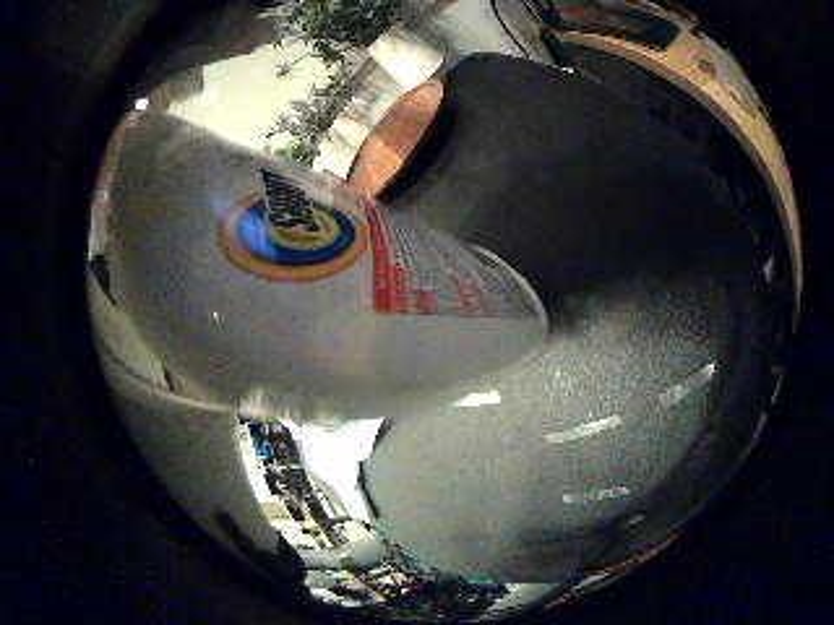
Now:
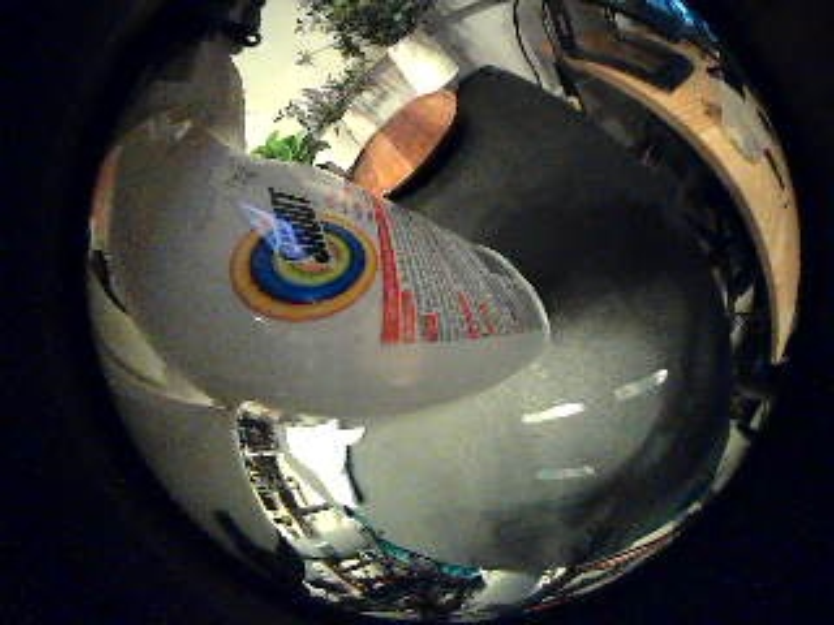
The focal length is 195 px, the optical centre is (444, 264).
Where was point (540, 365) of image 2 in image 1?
[562, 374]
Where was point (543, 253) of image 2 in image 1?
[556, 239]
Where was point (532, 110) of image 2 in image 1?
[527, 87]
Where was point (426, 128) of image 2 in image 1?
[415, 121]
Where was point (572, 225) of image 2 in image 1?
[586, 202]
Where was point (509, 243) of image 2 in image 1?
[515, 231]
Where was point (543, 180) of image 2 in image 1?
[547, 156]
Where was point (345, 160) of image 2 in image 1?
[341, 167]
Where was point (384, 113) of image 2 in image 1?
[375, 115]
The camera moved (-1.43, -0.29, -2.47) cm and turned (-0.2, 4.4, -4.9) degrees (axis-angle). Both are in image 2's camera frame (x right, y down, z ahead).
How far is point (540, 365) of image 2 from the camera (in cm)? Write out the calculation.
Same point in image 1: (562, 374)
Lens distortion: too large to triangulate
Depth by eye ~ 13.6 cm
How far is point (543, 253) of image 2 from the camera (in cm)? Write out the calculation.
Same point in image 1: (556, 239)
Lens distortion: too large to triangulate
Depth by eye ~ 16.2 cm
